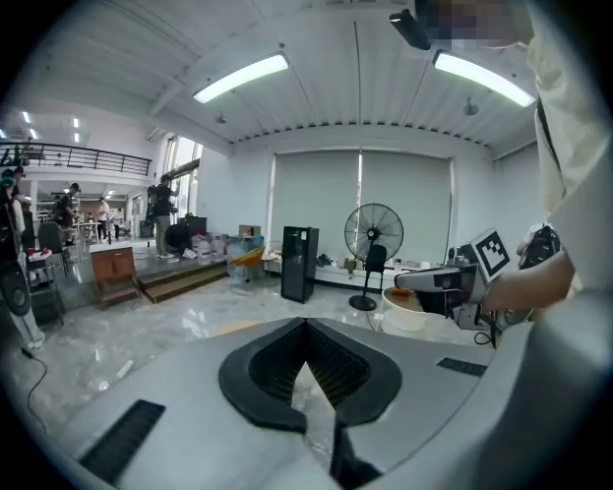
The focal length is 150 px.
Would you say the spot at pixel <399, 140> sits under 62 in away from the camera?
No

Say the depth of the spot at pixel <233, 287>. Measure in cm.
250.3 cm

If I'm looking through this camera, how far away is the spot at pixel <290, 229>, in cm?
213.1 cm

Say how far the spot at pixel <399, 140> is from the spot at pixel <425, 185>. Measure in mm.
990 mm

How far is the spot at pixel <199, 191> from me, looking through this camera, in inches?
157.1 in

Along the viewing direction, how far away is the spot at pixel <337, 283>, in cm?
284.5 cm

